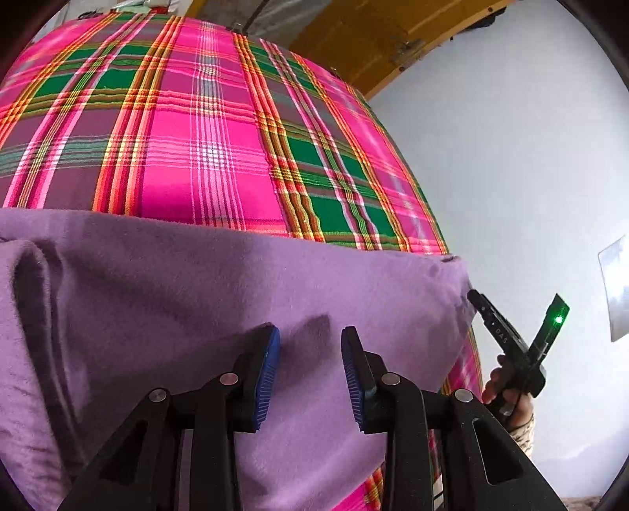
**Question:** Based on this photo, what's the distance between pixel (241, 259) and pixel (381, 348)? Measure in mm. Answer in a sentence.
**Answer:** It's about 118 millimetres.

**Question:** Based on this photo, what's the distance between pixel (125, 190) and pixel (293, 351)? Measure in mm. Answer in a sentence.
**Answer:** It's about 134 millimetres.

**Question:** Based on this photo, what's the distance between pixel (468, 117) and pixel (289, 457)? Measure in mm. Answer in a sentence.
**Answer:** It's about 1200 millimetres.

**Question:** Pixel (468, 117) and pixel (289, 457): which is further from the camera? Answer in a sentence.
**Answer:** Pixel (468, 117) is the farther one.

**Question:** Distance from camera: which is greater, pixel (293, 351) or pixel (381, 348)? Tell me briefly.
**Answer:** pixel (381, 348)

